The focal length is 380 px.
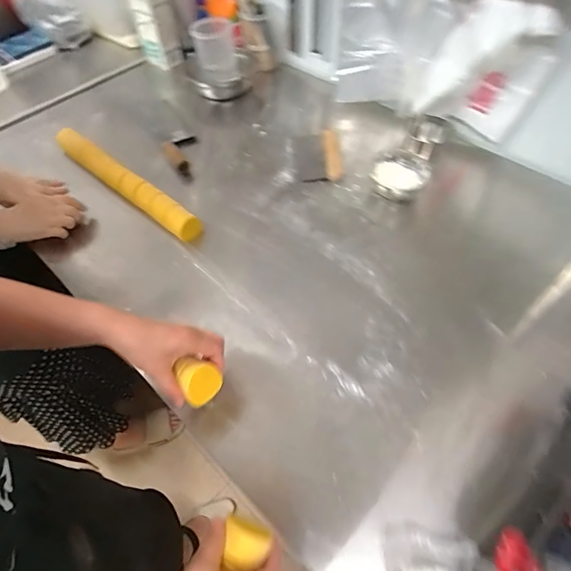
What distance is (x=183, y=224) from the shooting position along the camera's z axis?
2.317ft

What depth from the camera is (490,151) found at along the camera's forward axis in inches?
32.07

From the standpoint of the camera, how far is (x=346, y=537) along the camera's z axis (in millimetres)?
441

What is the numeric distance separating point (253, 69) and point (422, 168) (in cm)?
58.4

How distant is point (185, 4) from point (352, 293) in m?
0.924

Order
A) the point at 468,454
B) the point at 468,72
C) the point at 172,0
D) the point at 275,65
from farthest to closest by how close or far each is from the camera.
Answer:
1. the point at 275,65
2. the point at 172,0
3. the point at 468,454
4. the point at 468,72

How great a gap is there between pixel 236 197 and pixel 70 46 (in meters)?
0.839

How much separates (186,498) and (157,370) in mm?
966

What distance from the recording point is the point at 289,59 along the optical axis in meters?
1.071

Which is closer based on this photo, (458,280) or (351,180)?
(458,280)

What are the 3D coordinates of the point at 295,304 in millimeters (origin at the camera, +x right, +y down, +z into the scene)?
(17, 32, 643)

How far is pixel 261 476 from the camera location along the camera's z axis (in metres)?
0.491

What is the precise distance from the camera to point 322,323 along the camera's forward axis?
61.7 cm

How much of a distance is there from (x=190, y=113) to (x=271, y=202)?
0.474 meters

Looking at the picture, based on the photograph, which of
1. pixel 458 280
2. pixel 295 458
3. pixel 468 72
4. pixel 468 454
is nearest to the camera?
pixel 295 458

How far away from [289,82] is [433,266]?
2.374 feet

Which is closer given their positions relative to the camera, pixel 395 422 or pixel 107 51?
pixel 395 422

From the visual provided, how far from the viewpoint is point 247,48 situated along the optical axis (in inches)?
40.90

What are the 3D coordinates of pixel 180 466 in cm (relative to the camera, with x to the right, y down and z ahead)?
(-34.2, 59.2, 125.6)

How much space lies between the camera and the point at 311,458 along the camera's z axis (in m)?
0.504

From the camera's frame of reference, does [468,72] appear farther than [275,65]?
No

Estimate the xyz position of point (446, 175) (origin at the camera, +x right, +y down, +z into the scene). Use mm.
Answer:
(336, -229, 798)

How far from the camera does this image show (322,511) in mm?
464
